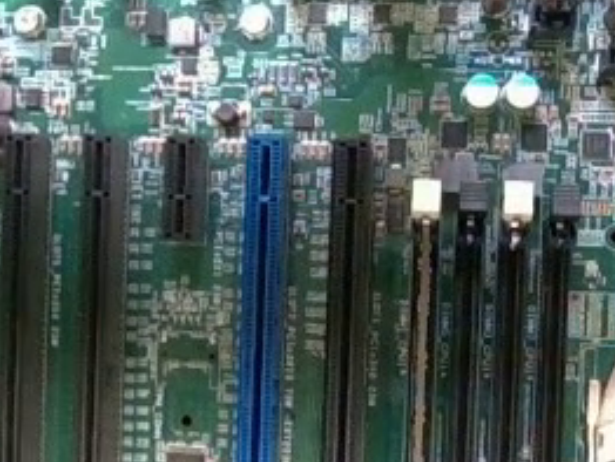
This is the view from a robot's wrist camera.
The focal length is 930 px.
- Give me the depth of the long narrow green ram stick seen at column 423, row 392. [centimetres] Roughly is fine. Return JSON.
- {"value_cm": 22}
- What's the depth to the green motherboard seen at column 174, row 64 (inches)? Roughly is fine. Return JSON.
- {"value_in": 9}
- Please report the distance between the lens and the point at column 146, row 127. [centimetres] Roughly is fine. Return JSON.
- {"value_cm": 23}
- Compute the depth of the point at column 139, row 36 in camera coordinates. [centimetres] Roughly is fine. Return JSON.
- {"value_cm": 24}
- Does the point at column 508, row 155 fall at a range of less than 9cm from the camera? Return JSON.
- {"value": false}
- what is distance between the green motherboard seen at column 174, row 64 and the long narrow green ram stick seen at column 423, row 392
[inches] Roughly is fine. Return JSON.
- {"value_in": 4}
